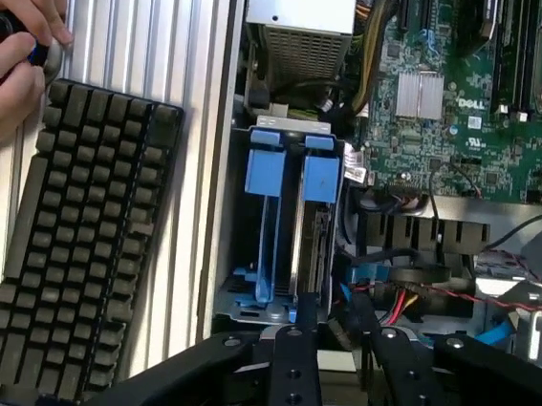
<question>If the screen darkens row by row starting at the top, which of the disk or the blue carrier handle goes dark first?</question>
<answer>the blue carrier handle</answer>
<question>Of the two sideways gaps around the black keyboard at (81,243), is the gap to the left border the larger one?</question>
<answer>no</answer>
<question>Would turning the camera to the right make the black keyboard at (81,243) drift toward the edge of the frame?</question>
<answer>yes</answer>
